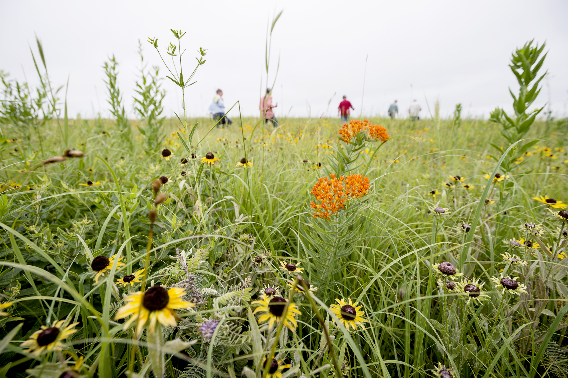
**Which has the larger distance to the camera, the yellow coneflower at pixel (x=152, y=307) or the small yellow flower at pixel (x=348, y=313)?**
The small yellow flower

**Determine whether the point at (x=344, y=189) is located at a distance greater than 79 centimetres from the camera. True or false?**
False

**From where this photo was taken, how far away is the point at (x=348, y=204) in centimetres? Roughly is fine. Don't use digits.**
Forty-six centimetres

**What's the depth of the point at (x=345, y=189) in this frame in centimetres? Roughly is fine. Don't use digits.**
Forty-six centimetres

